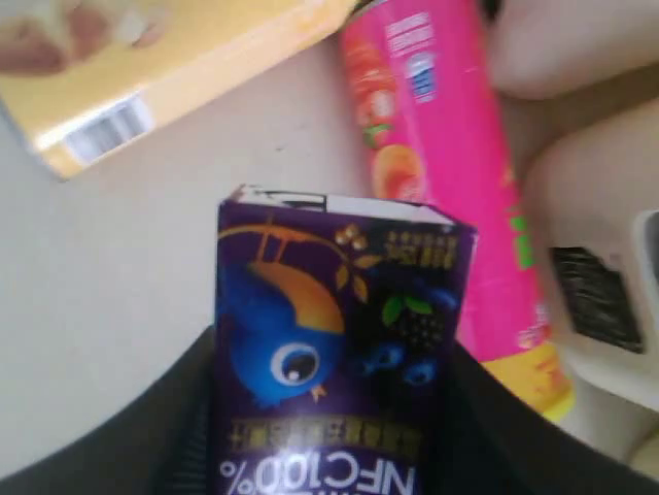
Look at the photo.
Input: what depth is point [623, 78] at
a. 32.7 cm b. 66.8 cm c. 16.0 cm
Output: a.
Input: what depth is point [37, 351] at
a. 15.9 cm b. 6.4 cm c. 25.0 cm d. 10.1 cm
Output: c.
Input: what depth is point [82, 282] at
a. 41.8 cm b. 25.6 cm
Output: b.
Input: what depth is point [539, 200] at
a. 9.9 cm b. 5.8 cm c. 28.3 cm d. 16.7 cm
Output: c.
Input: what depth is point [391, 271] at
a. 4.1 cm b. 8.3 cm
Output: b.
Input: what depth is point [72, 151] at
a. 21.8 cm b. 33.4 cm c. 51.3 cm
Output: a.
